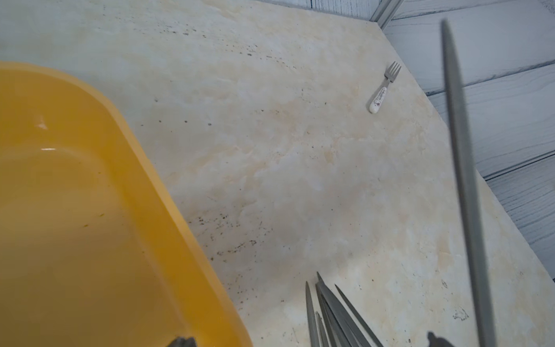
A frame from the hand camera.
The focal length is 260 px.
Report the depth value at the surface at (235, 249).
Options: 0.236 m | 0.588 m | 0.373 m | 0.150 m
0.236 m
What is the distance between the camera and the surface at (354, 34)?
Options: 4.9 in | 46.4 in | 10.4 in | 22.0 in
22.0 in
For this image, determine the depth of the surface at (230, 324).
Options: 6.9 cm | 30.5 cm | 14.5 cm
14.5 cm
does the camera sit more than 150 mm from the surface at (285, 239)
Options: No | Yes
Yes
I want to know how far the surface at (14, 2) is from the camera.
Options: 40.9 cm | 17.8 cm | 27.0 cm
27.0 cm
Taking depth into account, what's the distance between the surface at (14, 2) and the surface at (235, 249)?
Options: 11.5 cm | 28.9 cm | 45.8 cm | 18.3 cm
28.9 cm
